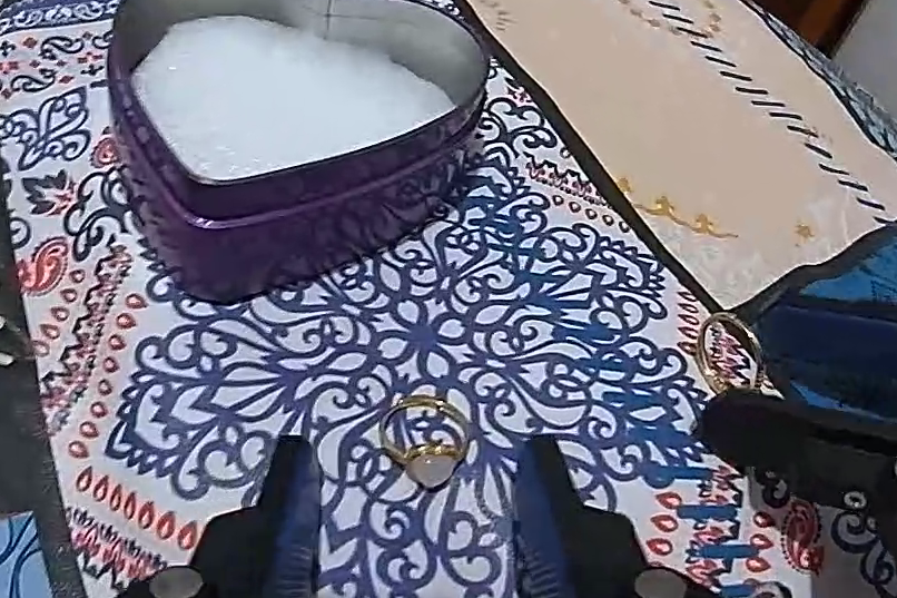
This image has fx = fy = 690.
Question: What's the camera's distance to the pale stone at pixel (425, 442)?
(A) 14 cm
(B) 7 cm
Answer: (A)

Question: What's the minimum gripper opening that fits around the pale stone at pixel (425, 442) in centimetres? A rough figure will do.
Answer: 2 cm

